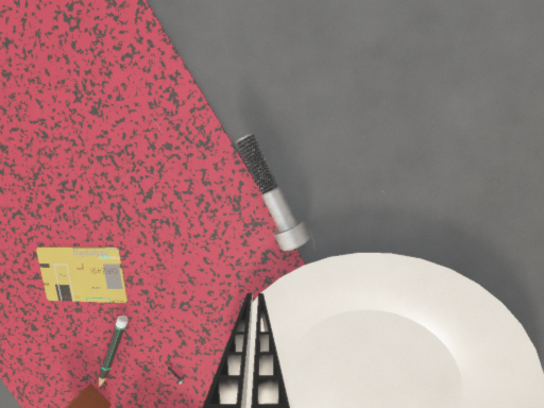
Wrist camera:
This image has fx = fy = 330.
> What is the true 3D distance from the surface at (x=159, y=87) to the bolt at pixel (x=274, y=198)? Use cm.
12.6 cm
> The bolt at pixel (x=274, y=198) or the pencil at pixel (x=113, y=347), which one's closer?
The bolt
> In this picture, how far from the camera is the plate at pixel (x=395, y=338)? Use cm.
26.3 cm
> In the actual world, the surface at (x=326, y=118) is how far from the pencil at pixel (x=113, y=347)? Use cm.
28.1 cm
